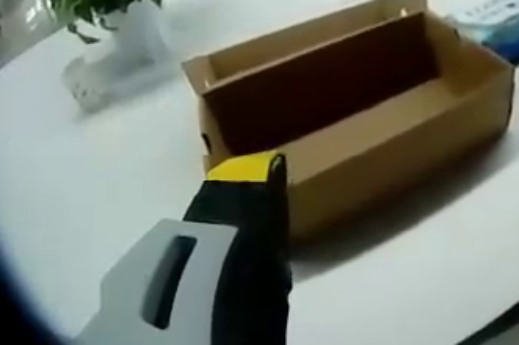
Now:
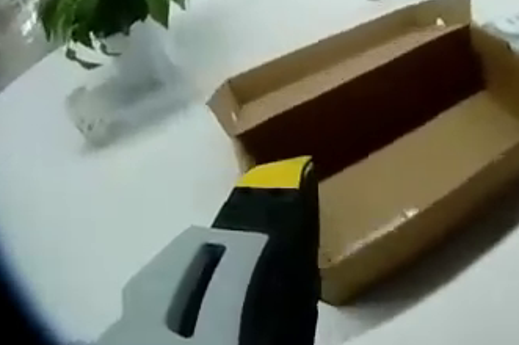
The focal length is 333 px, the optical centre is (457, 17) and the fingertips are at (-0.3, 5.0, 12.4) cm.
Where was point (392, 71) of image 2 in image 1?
[350, 51]
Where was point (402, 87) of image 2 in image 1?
[357, 65]
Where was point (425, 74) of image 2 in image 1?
[380, 56]
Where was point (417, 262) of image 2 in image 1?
[362, 217]
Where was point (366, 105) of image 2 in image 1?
[323, 79]
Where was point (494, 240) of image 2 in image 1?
[437, 206]
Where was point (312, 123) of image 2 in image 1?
[276, 90]
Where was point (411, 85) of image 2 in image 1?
[366, 65]
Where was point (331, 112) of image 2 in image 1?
[293, 82]
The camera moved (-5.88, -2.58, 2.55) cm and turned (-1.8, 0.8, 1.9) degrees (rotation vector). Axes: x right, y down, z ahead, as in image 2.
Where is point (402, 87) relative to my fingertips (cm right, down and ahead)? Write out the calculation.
Match in image 1: (357, 65)
Lens distortion: small
Corrected for the turn = (357, 65) rotated by (1.8, -0.8, -1.9) degrees = (354, 58)
Parallax in x = 354 - 402 = -48 px
Pixels from centre = 354 - 457 = -103 px
Depth = (focal length × move right - pixels from centre × move ahead) / parallax = (333 × (-5.88) - (-103) × 2.55) / (-48) = (-1958.04 - (-262.65)) / (-48) = -1695.39 / (-48) = 35.3 cm
Right of the camera ≈ -6.1 cm
Down from the camera ≈ 7.6 cm
From the fingertips = (right, down, depth) - fingertips = (-6.1, 7.6, 35.3) - (-0.3, 5.0, 12.4) = (-5.8, 2.6, 22.9) cm
Between the fingers? no
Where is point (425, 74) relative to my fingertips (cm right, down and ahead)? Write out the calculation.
Match in image 1: (380, 56)
Lens distortion: small
Corrected for the turn = (380, 56) rotated by (1.8, -0.8, -1.9) degrees = (377, 48)
Parallax in x = 377 - 425 = -48 px
Pixels from centre = 377 - 457 = -80 px
Depth = (focal length × move right - pixels from centre × move ahead) / parallax = (333 × (-5.88) - (-80) × 2.55) / (-48) = (-1958.04 - (-204)) / (-48) = -1754.04 / (-48) = 36.5 cm
Right of the camera = (x - centre x) × depth / focal length = (425 - 457) × 36.5 / 333 = -3.5 cm
Down from the camera = (y - centre y) × depth / focal length = (74 - 17) × 36.5 / 333 = 6.2 cm
From the fingertips = (right, down, depth) - fingertips = (-3.5, 6.2, 36.5) - (-0.3, 5.0, 12.4) = (-3.2, 1.2, 24.1) cm
Between the fingers? no
